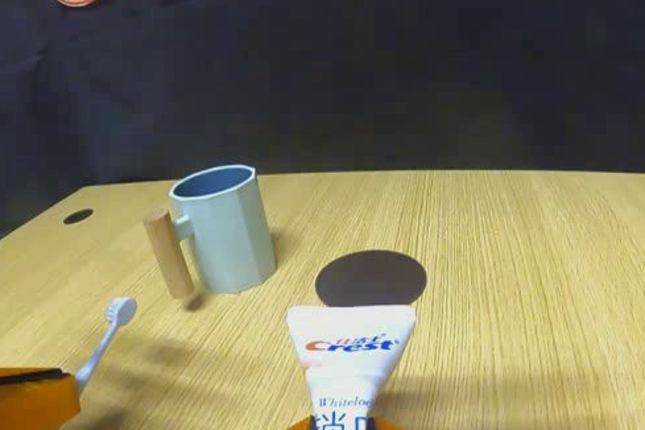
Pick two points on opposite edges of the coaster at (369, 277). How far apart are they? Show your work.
True span ≈ 9.1 cm
Edges: (315, 279), (426, 276)
Span in pixels = sqrt((426 - 315)^2 + (279 - 276)^2) = 111 px
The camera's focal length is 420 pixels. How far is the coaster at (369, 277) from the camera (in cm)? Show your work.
Distance = focal length * true span / span in pixels = 420 * 9.1 / 111 = 34.4 cm
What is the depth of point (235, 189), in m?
0.304
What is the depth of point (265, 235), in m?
0.348
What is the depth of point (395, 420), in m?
0.212
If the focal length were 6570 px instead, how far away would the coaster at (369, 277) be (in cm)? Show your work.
Distance = focal length * true span / span in pixels = 6570 * 9.1 / 111 = 538.6 cm
